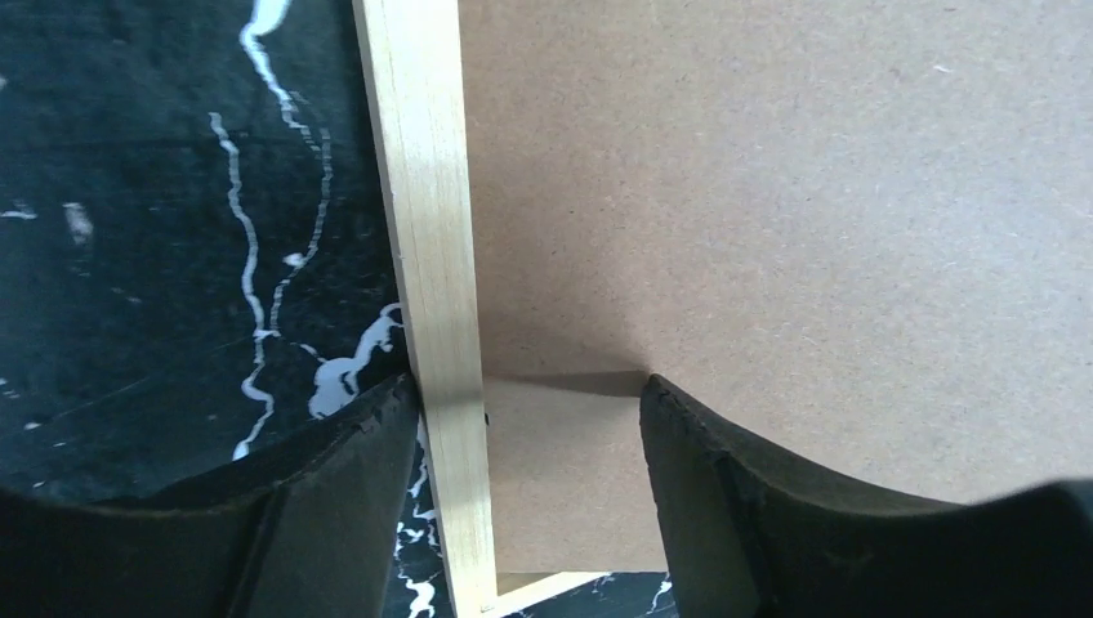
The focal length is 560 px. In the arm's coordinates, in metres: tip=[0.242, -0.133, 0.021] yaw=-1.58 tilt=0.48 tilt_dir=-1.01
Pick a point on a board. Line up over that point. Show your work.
Board: pixel (773, 193)
Where the gripper would land: (522, 373)
Gap right in the image ≈ 0.063 m
Gap up in the image ≈ 0.047 m
Image right, in the arm's axes = (cos(yaw), sin(yaw)) = (cos(-1.58), sin(-1.58)) = (-0.009, -1.000)
Image up, in the arm's axes = (-sin(yaw), cos(yaw)) = (1.000, -0.009)
Move = gap right × image right + gap up × image up = 0.063 × (-0.009, -1.000) + 0.047 × (1.000, -0.009) = (0.046, -0.063) m
Target = tip + move = (0.242, -0.133) + (0.046, -0.063) = (0.288, -0.196) m
Length of the move = √(0.046² + (-0.063)²) = 0.078 m
Already lined up (within 0.02 m)? 0.078 ≥ 0.02, so no
